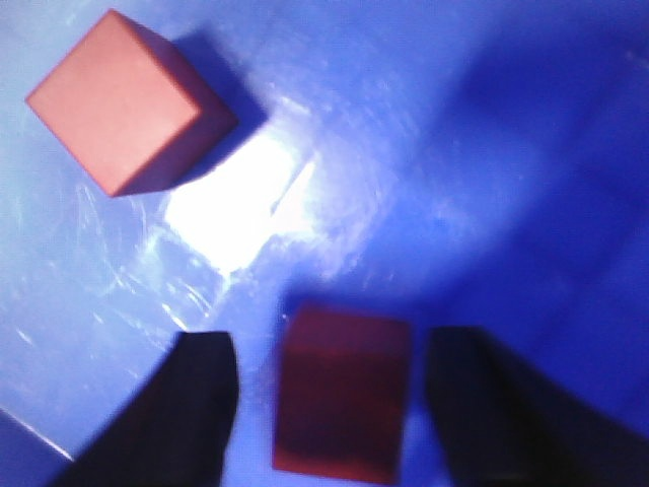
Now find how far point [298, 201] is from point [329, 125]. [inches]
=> 1.1 in
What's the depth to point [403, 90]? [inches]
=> 6.6 in
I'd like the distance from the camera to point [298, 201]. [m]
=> 0.172 m
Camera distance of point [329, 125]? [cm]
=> 17.0 cm
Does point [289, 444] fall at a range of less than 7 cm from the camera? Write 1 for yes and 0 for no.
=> 0
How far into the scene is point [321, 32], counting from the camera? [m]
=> 0.168 m
